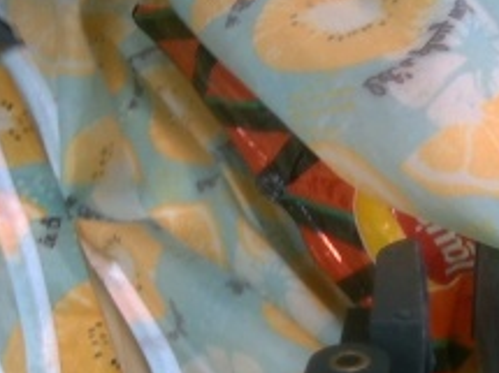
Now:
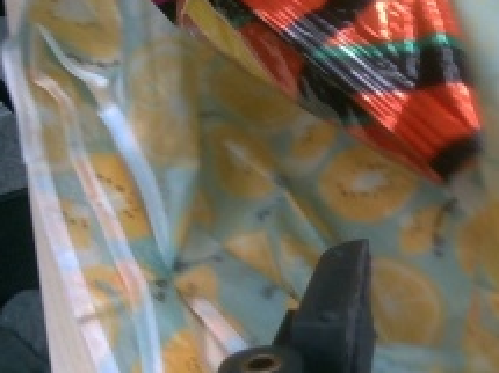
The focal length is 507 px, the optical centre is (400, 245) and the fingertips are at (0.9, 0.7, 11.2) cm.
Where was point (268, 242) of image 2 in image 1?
[213, 221]
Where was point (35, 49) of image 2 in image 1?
out of view
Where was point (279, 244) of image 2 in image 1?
[236, 229]
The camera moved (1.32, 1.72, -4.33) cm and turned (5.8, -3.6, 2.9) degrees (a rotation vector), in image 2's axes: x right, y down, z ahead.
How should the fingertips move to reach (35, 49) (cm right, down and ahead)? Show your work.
Same point in image 1: out of view, so can't triangulate
Estimated depth ≈ 24.7 cm
Right of the camera ≈ -18.0 cm
Down from the camera ≈ -9.7 cm
From the fingertips = (right, down, depth) − fingertips = (-18.0, -9.7, 24.7) − (0.9, 0.7, 11.2) = (-18.9, -10.4, 13.5) cm
Between the fingers? no
